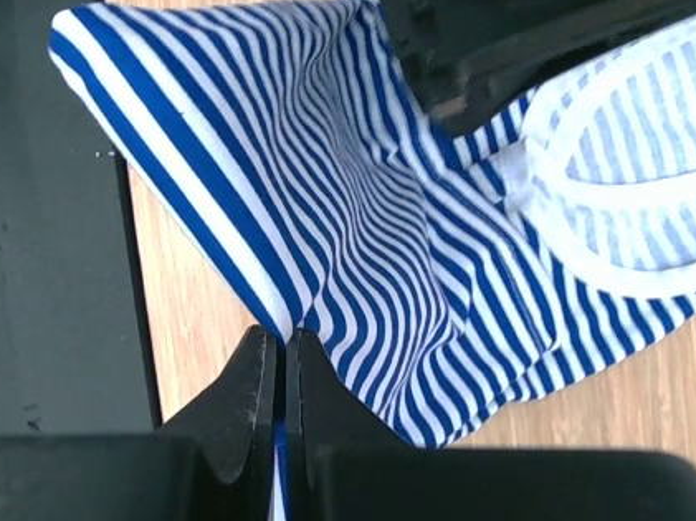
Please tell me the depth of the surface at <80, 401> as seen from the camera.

about 30.0 centimetres

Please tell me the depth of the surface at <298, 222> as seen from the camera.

about 15.2 centimetres

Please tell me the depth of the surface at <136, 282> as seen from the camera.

about 29.9 centimetres

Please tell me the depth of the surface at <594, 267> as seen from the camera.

about 30.1 centimetres

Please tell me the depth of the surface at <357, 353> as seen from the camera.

about 18.0 centimetres

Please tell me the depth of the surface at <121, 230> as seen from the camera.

about 29.6 centimetres

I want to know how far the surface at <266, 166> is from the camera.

about 14.6 centimetres

